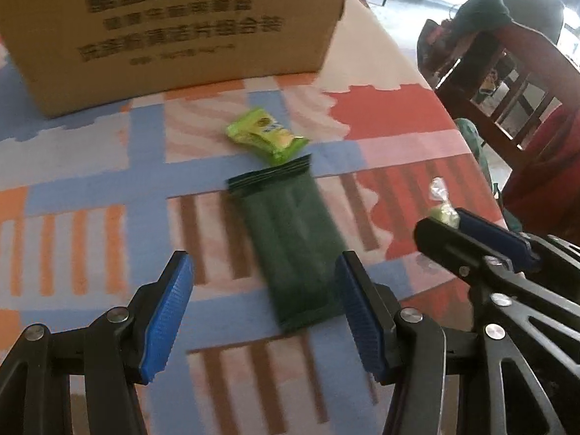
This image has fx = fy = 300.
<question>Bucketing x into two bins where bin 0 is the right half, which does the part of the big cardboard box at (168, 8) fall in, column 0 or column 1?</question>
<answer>Column 1.</answer>
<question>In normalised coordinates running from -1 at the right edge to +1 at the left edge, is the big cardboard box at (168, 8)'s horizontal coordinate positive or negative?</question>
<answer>Positive.</answer>
